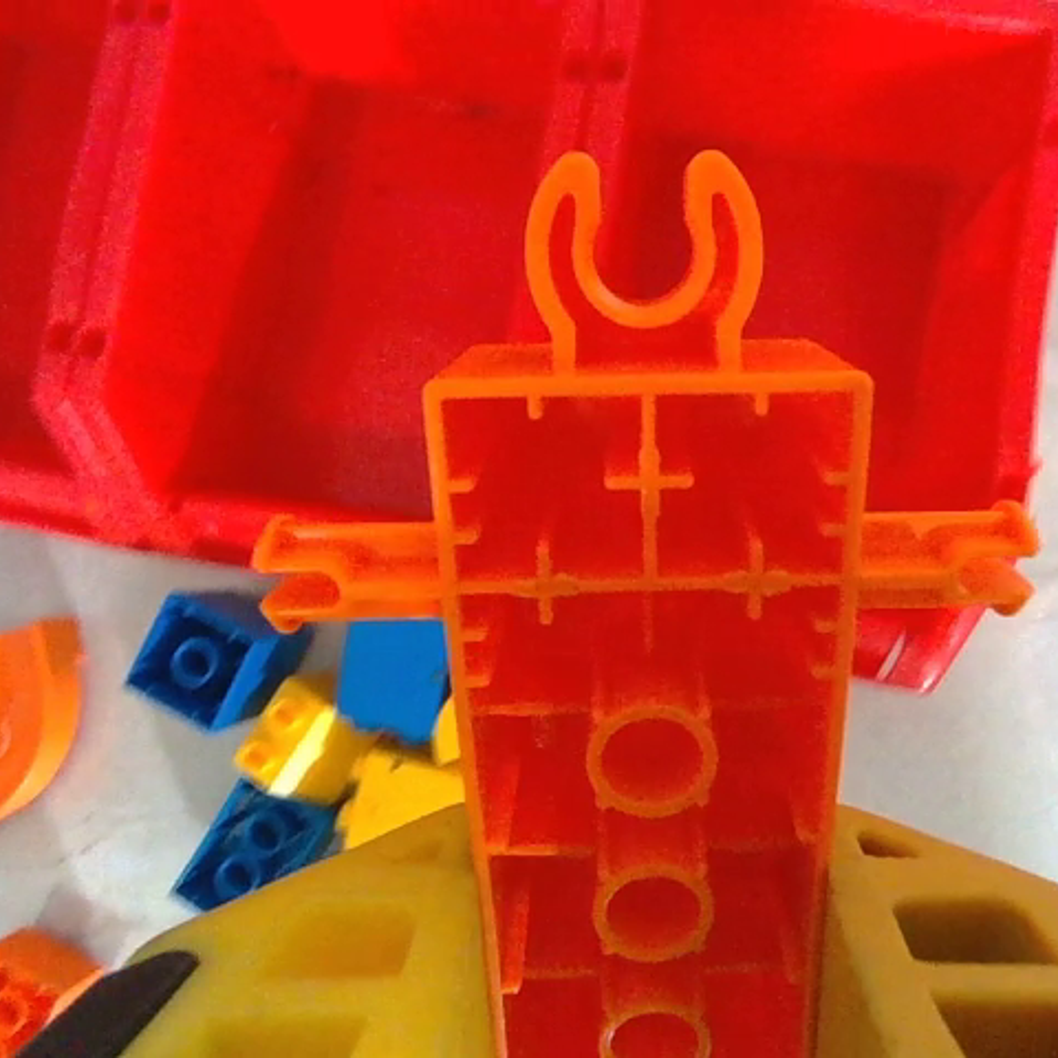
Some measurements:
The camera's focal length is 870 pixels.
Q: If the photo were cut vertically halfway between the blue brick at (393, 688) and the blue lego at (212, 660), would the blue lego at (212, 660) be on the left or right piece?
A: left
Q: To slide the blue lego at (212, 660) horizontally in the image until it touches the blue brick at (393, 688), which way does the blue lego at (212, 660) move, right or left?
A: right
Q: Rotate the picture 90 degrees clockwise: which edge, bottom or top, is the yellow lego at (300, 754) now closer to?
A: top
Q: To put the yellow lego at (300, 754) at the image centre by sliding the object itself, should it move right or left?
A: right
